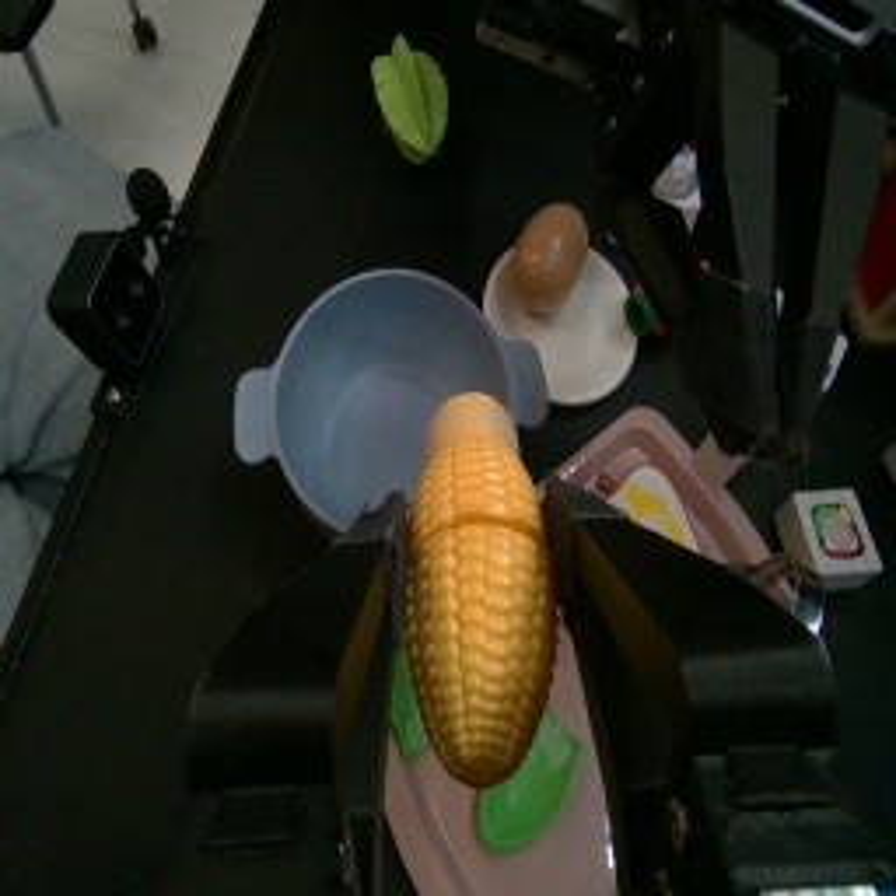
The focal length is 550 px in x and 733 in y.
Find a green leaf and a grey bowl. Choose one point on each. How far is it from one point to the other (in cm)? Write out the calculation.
Green leaf: pixel (414, 99), depth ~ 39.5 cm
Grey bowl: pixel (379, 386), depth ~ 32.5 cm
Gap across the image ~ 16.3 cm
Depth gap = 39.5 - 32.5 = 7.0 cm
Total distance = sqrt(gap across the image**2 + depth gap**2) = sqrt(16.3**2 + 7.0**2) = 17.7 cm
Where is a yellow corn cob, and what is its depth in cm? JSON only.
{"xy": [474, 561], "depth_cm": 11.7}
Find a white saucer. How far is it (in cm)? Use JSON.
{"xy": [589, 344], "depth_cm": 34.5}
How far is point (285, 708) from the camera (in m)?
0.072
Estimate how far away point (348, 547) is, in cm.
11.0
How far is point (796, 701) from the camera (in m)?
0.072
